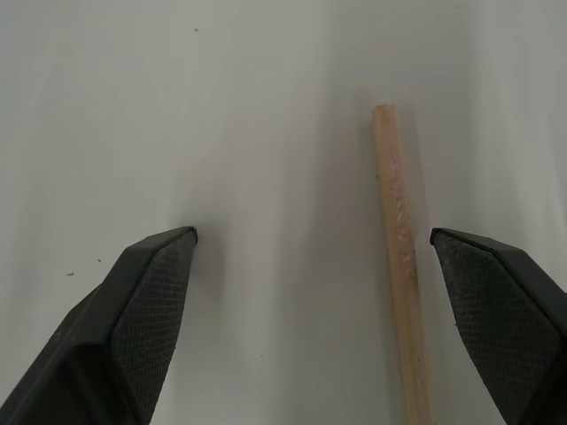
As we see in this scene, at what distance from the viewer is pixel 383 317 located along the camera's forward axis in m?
0.100

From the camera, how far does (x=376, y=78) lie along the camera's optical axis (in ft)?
0.371

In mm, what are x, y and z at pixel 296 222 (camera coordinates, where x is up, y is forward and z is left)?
(-3, 104, -4)

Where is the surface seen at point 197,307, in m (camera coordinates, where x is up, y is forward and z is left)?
(-0.027, 0.099, 0.025)

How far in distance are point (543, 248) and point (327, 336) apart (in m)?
0.074

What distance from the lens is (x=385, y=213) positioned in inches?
4.18

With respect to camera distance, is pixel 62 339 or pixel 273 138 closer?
pixel 62 339

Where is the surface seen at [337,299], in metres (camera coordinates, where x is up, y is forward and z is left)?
(-0.025, 0.103, -0.016)

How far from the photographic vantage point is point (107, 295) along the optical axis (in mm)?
63

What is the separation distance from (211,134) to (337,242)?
51mm

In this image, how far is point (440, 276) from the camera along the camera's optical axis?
103mm

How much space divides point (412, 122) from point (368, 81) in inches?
0.76

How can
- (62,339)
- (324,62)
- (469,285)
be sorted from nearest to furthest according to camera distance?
(62,339) → (469,285) → (324,62)

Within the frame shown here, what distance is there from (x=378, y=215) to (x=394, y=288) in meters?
0.022

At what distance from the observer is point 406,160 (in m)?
0.108

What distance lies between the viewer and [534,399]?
6.1 centimetres

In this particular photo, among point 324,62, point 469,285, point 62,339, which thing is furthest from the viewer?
point 324,62

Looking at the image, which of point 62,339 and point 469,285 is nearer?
point 62,339

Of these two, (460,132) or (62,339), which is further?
(460,132)

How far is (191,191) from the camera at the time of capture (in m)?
0.106

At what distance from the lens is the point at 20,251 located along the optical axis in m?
0.100

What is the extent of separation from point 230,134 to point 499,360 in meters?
0.091

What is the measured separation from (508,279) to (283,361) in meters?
0.061
